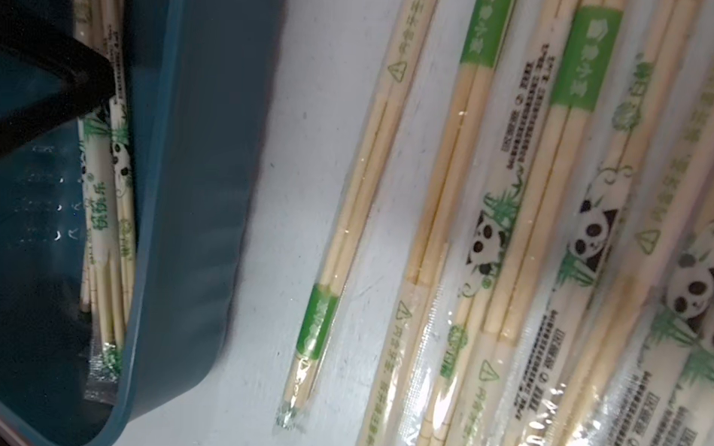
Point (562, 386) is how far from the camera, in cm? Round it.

~16 centimeters.

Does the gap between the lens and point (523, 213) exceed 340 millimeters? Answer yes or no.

No.

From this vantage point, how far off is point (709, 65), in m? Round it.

~0.14 meters.

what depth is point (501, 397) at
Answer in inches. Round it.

~7 inches.

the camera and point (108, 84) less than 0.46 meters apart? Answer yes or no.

Yes.

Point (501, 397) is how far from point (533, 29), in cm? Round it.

~11 centimeters.

